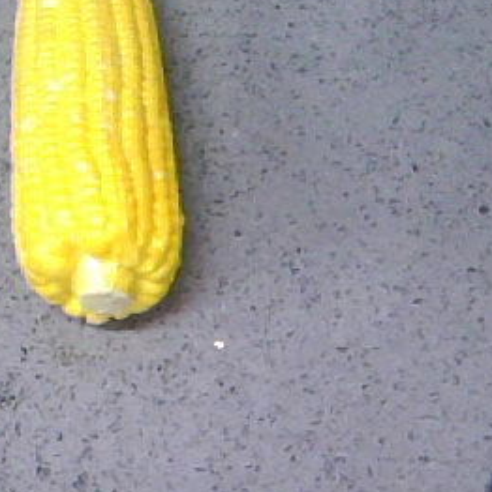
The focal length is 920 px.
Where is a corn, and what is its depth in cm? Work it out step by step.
Position in the image: (94, 111)
Edge pixels: (11, 115), (171, 111)
Span in pixels = sqrt((171 - 11)^2 + (115 - 111)^2) = 160 px
Physical span ≈ 4.9 cm
Distance from the camera = focal length * physical span / span in pixels = 920 * 4.9 / 160 = 28.2 cm
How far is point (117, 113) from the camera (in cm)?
27.1
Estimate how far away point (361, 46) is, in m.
0.345
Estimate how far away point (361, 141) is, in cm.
32.5
